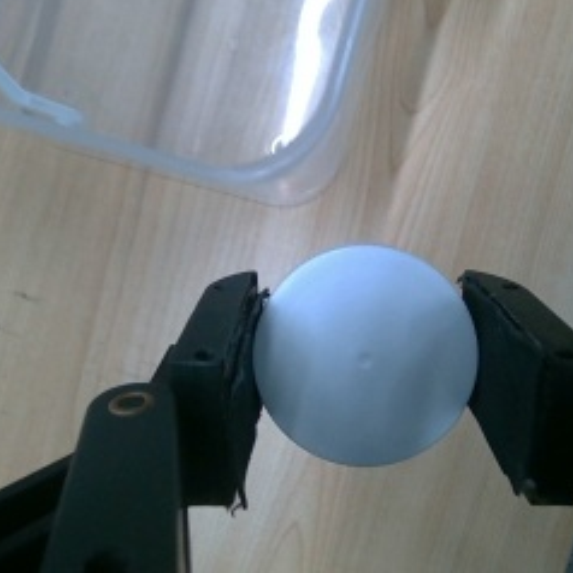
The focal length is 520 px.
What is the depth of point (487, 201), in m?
0.25
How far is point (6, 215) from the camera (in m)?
0.28
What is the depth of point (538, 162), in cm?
24.5
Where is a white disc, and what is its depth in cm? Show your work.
Position in the image: (364, 350)
Edge pixels: (253, 355), (475, 355)
Size in the image = 475 − 253 = 222 px
Real size ≈ 3.7 cm
Distance = focal length × real size / size in the image = 520 × 3.7 / 222 = 8.7 cm
